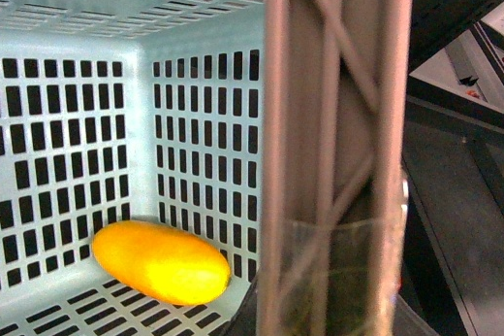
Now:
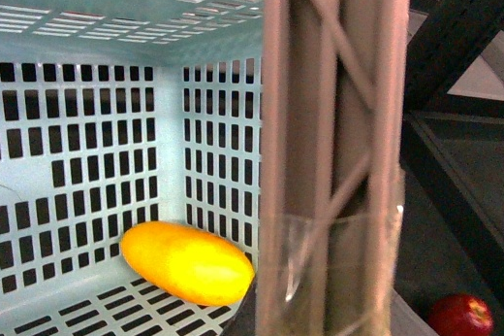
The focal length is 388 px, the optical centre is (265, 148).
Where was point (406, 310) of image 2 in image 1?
on the gripper
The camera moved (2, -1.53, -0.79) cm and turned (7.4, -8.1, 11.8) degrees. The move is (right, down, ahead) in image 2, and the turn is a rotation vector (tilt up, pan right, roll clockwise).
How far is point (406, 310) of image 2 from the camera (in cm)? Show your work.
Same point in image 1: it moves with the camera, so can't triangulate
Estimated depth ≈ 6.9 cm
